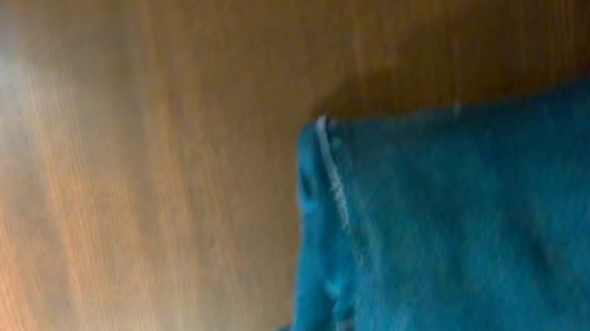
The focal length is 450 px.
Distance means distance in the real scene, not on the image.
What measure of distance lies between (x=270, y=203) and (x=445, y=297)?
0.102 meters

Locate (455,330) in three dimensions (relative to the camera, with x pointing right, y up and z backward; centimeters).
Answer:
(6.4, -6.7, -18.5)

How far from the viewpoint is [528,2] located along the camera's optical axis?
0.225 meters

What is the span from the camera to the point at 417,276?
0.186 meters

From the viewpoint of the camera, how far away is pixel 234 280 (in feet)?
0.836

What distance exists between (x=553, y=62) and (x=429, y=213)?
0.103 meters

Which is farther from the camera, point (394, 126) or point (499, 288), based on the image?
point (394, 126)

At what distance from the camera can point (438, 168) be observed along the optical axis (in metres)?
0.188

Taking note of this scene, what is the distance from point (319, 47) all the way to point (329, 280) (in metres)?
0.116

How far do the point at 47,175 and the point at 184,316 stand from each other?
0.120 metres

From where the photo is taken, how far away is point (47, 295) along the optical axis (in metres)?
0.268

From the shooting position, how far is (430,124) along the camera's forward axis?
7.77 inches

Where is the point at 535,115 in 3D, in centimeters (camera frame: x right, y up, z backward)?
(9.2, 1.9, -18.6)

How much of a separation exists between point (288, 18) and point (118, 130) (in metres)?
0.112

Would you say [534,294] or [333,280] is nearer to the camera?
[534,294]

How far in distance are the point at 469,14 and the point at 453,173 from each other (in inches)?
3.42

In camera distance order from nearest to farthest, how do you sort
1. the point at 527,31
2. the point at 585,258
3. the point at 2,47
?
the point at 585,258
the point at 527,31
the point at 2,47

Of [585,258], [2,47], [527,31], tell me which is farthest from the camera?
[2,47]

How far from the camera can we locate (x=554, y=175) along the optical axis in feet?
0.591

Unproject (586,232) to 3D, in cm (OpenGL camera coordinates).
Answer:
(10.8, -2.5, -17.8)

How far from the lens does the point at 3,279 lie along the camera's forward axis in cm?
26.9

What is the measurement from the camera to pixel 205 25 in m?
0.238

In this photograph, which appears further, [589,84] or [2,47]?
[2,47]
